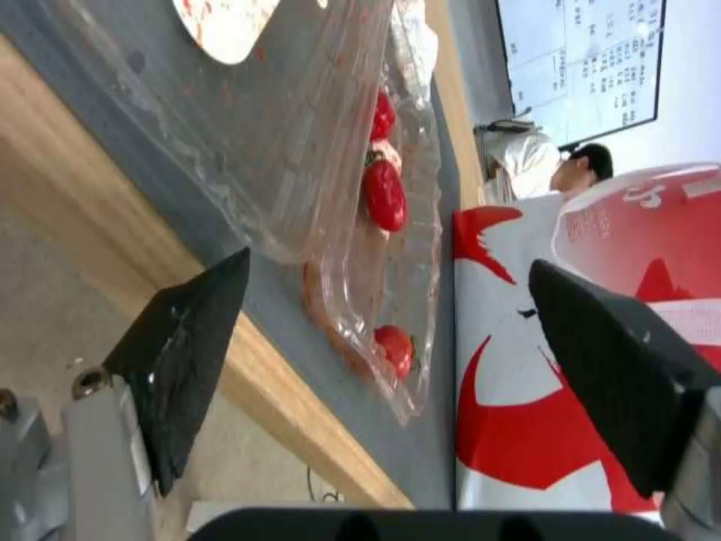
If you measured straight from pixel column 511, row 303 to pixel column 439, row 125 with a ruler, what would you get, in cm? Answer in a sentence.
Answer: In the real scene, pixel column 511, row 303 and pixel column 439, row 125 are separated by 20.6 cm, point to point.
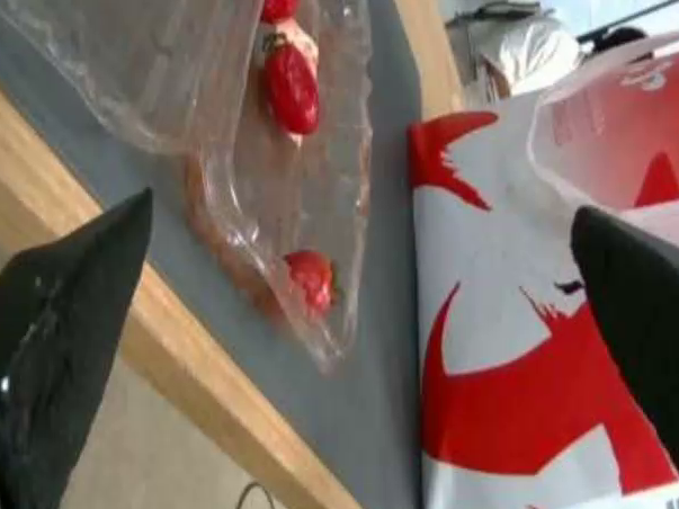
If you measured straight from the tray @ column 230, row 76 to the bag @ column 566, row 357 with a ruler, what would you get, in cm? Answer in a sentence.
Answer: In the real scene, the tray @ column 230, row 76 and the bag @ column 566, row 357 are separated by 25.5 cm, point to point.
